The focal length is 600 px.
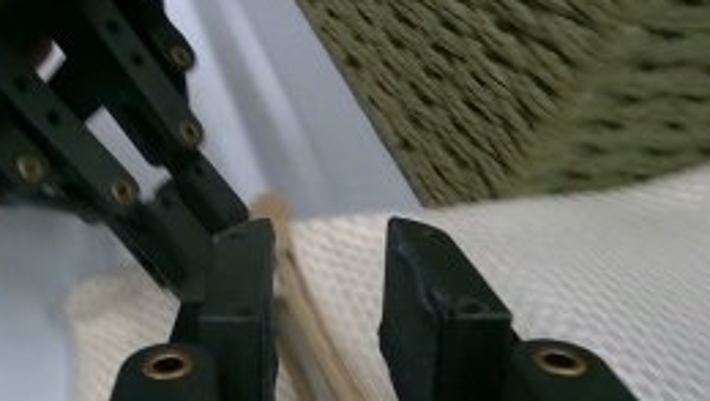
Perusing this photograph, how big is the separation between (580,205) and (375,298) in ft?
0.272

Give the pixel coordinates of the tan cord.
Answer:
[345,377]

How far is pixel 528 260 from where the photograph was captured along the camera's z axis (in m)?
0.164

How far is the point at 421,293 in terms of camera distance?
0.079m

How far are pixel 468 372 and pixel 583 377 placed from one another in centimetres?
1.3

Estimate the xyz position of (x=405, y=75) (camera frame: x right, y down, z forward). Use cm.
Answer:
(1.8, -4.7, 22.7)

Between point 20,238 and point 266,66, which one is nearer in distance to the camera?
point 20,238

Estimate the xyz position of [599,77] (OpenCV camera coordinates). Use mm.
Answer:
(60, -30, 158)

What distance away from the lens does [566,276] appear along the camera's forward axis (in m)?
0.161

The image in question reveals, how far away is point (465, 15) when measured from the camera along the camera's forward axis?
0.191 metres

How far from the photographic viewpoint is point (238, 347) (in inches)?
2.64

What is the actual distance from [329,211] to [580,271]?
93mm

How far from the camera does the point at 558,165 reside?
181 mm

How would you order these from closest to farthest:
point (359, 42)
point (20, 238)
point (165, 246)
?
point (165, 246)
point (20, 238)
point (359, 42)

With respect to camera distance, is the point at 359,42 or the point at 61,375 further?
the point at 359,42

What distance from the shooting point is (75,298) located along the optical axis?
18.1cm

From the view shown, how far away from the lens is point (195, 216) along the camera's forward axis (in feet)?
0.510

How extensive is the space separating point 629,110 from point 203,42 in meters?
0.186
